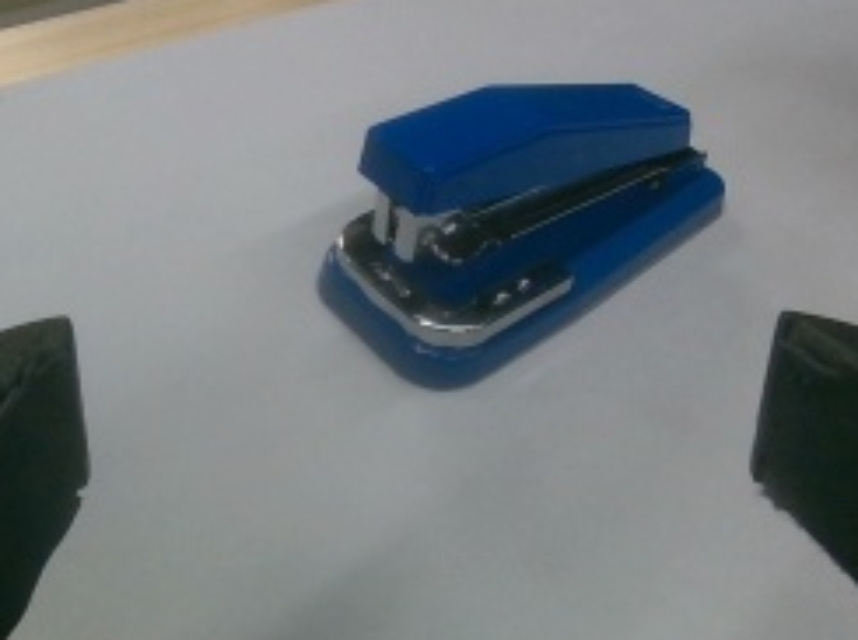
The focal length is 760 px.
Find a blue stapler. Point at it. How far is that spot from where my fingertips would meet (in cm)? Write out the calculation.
Where the fingertips would meet: pixel (408, 352), depth ~ 11.4 cm
Blue stapler: pixel (548, 183), depth ~ 19.6 cm
Forward = object depth - fingertip depth = 19.6 - 11.4 = 8.2 cm
Right of the fingertips ~ 4.3 cm
Down from the fingertips ~ -3.8 cm
Distance = sqrt(forward**2 + right**2 + down**2) = sqrt(8.2**2 + 4.3**2 + (-3.8)**2) = 10.0 cm
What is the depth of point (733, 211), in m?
0.251
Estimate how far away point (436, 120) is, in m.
0.179
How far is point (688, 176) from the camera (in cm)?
23.9
